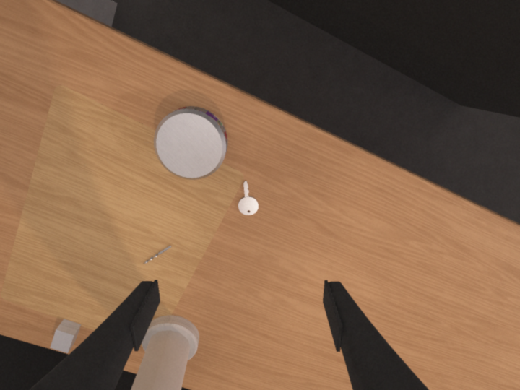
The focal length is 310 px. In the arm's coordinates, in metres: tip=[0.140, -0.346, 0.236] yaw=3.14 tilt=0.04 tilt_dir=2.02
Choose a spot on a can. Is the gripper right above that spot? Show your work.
Can: at (191, 142)
Spot straight below the gripper: (249, 154)
Error right in the picture ≈ -0.066 m
Error up in the picture ≈ 0.024 m
Picture right, in the arm's axes = (cos(yaw), sin(yaw)) = (cos(3.14), sin(3.14)) = (-1.000, 0.002)
Picture up, in the arm's axes = (-sin(yaw), cos(yaw)) = (-0.002, -1.000)
Move = error right · picture right + error up · picture up = -0.066 · (-1.000, 0.002) + 0.024 · (-0.002, -1.000) = (0.066, -0.024) m
New position = tip + move = (0.140, -0.346) + (0.066, -0.024) = (0.206, -0.370) m
Length of the move = √(0.066² + (-0.024)²) = 0.070 m
Lined up (within 0.02 m)? 0.070 ≥ 0.02, so no
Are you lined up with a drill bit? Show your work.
Drill bit: at (159, 253)
Spot straight below the gripper: (249, 154)
Error right in the picture ≈ -0.132 m
Error up in the picture ≈ -0.146 m
Picture right, in the arm's axes = (cos(yaw), sin(yaw)) = (cos(3.14), sin(3.14)) = (-1.000, 0.002)
Picture up, in the arm's axes = (-sin(yaw), cos(yaw)) = (-0.002, -1.000)
Move = error right · picture right + error up · picture up = -0.132 · (-1.000, 0.002) + (-0.146) · (-0.002, -1.000) = (0.132, 0.146) m
New position = tip + move = (0.140, -0.346) + (0.132, 0.146) = (0.272, -0.200) m
Length of the move = √(0.132² + 0.146²) = 0.197 m
Lined up (within 0.02 m)? 0.197 ≥ 0.02, so no
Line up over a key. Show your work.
Key: at (248, 202)
Spot straight below the gripper: (249, 154)
Error right in the picture ≈ -0.002 m
Error up in the picture ≈ -0.068 m
Picture right, in the arm's axes = (cos(yaw), sin(yaw)) = (cos(3.14), sin(3.14)) = (-1.000, 0.002)
Picture up, in the arm's axes = (-sin(yaw), cos(yaw)) = (-0.002, -1.000)
Move = error right · picture right + error up · picture up = -0.002 · (-1.000, 0.002) + (-0.068) · (-0.002, -1.000) = (0.002, 0.068) m
New position = tip + move = (0.140, -0.346) + (0.002, 0.068) = (0.142, -0.278) m
Length of the move = √(0.002² + 0.068²) = 0.068 m
Lined up to begin with (within 0.02 m)? 0.068 ≥ 0.02, so no
